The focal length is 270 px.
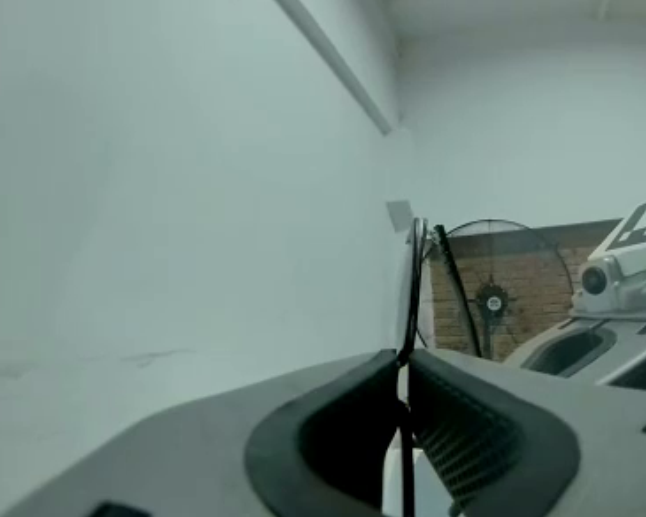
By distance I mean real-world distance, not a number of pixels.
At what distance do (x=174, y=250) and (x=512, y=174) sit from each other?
1705 millimetres

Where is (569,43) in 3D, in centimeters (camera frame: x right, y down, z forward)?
(173.6, -159.8, 103.3)

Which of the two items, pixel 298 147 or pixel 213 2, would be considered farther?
pixel 298 147

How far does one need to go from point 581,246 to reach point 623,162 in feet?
2.070

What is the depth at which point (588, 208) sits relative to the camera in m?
1.048

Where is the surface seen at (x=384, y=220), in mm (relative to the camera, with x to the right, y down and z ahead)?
(371, -230, 1585)

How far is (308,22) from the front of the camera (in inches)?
33.19

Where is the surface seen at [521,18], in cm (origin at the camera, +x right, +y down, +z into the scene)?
(147.3, -193.1, 122.1)

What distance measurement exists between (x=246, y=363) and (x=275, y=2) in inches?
45.86

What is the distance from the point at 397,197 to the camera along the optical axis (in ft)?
5.226

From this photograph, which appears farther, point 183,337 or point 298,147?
point 298,147

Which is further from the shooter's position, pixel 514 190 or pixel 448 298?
pixel 448 298

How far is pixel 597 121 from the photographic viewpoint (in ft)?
3.205

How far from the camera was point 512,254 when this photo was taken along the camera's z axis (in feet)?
4.768

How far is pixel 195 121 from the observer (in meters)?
0.571

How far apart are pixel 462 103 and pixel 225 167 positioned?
1.691 meters

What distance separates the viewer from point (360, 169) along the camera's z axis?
4.338 feet

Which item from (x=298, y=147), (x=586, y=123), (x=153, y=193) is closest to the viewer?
(x=153, y=193)

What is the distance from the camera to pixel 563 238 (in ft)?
4.133

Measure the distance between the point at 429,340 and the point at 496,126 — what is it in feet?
5.048

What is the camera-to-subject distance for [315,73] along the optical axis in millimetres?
977

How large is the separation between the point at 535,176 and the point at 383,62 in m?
1.275

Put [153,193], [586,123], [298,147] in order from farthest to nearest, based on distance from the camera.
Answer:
1. [586,123]
2. [298,147]
3. [153,193]
